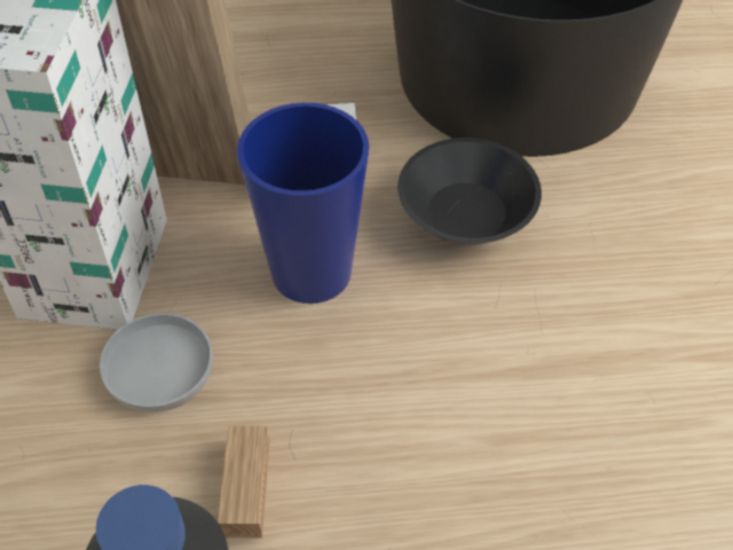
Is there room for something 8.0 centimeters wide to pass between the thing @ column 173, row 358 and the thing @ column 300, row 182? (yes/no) no
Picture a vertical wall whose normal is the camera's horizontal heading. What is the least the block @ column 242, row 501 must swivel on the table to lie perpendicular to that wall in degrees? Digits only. 0
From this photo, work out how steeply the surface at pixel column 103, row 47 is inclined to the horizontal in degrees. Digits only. 90
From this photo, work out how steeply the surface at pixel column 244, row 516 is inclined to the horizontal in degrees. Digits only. 0
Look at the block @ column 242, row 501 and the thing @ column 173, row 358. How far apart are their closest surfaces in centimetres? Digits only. 3.2
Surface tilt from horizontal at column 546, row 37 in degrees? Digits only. 86
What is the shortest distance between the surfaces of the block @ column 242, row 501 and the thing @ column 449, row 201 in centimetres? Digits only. 14.7
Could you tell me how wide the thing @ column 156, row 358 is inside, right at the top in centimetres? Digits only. 5.7
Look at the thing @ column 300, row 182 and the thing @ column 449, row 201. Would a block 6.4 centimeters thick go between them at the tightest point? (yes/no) no
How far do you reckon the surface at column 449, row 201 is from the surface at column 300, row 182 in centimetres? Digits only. 10.1
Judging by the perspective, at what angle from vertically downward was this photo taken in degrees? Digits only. 38
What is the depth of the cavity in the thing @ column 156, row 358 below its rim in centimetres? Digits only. 0.8
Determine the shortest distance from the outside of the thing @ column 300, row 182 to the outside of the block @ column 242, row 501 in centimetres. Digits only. 8.8
